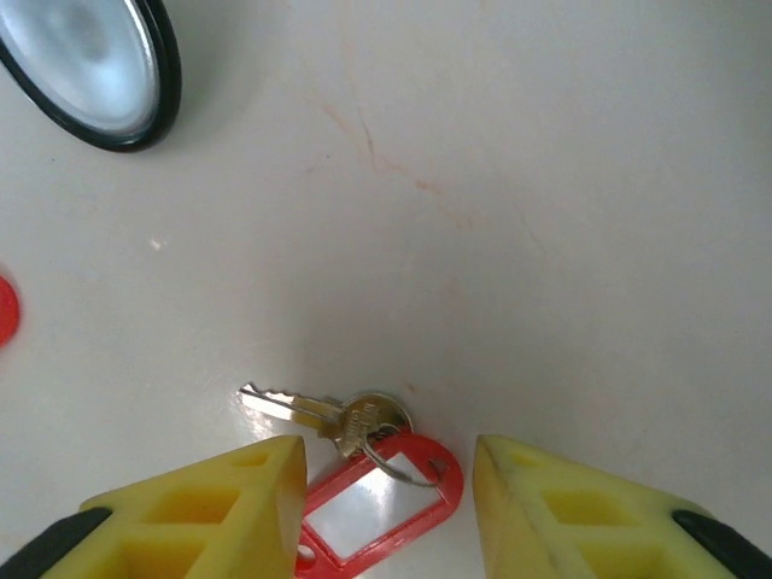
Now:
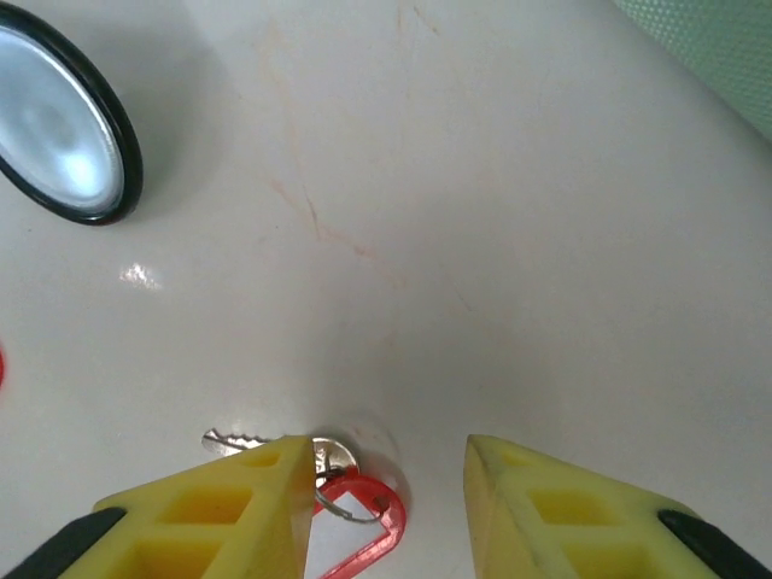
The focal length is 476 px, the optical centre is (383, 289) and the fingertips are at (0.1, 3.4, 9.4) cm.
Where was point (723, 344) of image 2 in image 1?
out of view
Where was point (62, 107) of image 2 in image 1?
[96, 11]
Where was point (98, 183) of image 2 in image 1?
[129, 102]
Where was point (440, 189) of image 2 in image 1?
[516, 115]
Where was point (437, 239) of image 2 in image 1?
[510, 172]
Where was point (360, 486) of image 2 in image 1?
[414, 447]
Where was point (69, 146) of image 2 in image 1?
[99, 57]
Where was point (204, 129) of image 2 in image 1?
[249, 45]
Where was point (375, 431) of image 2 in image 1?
[432, 387]
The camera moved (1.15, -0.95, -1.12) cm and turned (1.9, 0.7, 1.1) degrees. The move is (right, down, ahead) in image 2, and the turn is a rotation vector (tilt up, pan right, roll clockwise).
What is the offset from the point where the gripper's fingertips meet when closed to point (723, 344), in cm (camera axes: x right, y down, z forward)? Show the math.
Match in image 1: out of view, so can't triangulate
Estimated depth ≈ 10.1 cm
Right of the camera = (x - centre x) * depth / focal length = (723 - 383) * 10.1 / 476 = 7.2 cm
Down from the camera = (y - centre y) * depth / focal length = (344 - 289) * 10.1 / 476 = 1.2 cm
From the fingertips = (right, down, depth) - fingertips = (7.2, 1.2, 10.1) - (0.1, 3.4, 9.4) = (7.1, -2.2, 0.7) cm
Between the fingers? no
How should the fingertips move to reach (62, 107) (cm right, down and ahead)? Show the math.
Match in image 1: (96, 11)
Lens distortion: small
Corrected for the turn = (96, 11) rotated by (-1.9, -0.7, -1.1) degrees = (88, 35)
Disparity in y = 35 - 107 = -72 px
Pixels from centre = 35 - 289 = -254 px
Depth = (focal length * move down - pixels from centre * move ahead) / disparity = (476 * (-0.95) - (-254) * (-1.12)) / (-72) = (-452.2 - 284.48) / (-72) = -736.68 / (-72) = 10.2 cm
Right of the camera = (x - centre x) * depth / focal length = (62 - 383) * 10.2 / 476 = -6.9 cm
Down from the camera = (y - centre y) * depth / focal length = (107 - 289) * 10.2 / 476 = -3.9 cm
From the fingertips = (right, down, depth) - fingertips = (-6.9, -3.9, 10.2) - (0.1, 3.4, 9.4) = (-7.0, -7.3, 0.8) cm
Between the fingers? no
